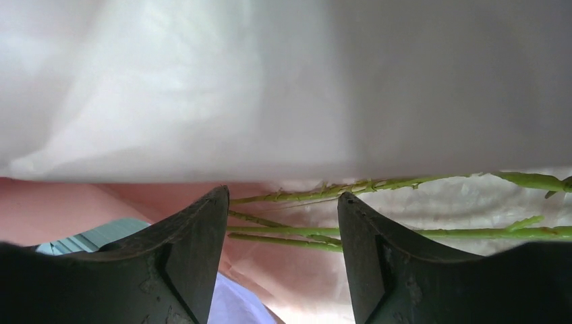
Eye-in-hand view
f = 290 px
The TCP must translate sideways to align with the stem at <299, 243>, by 1.2 centimetres to the right.
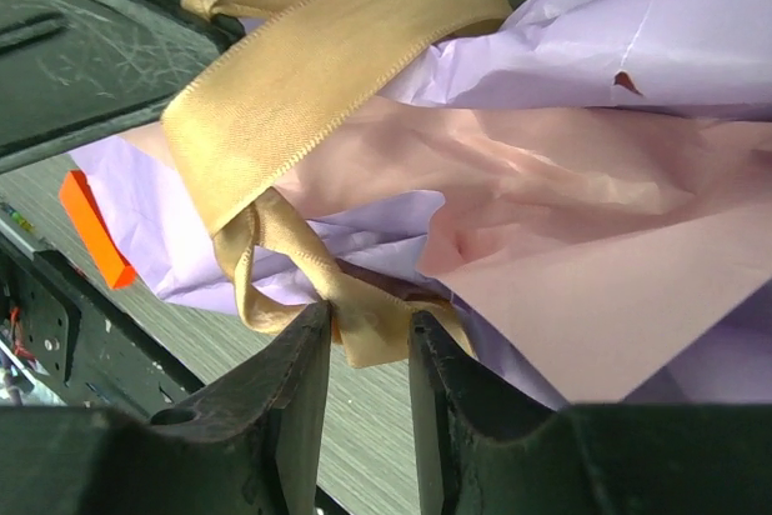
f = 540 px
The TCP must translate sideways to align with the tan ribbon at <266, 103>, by 2.0 centimetres to the left.
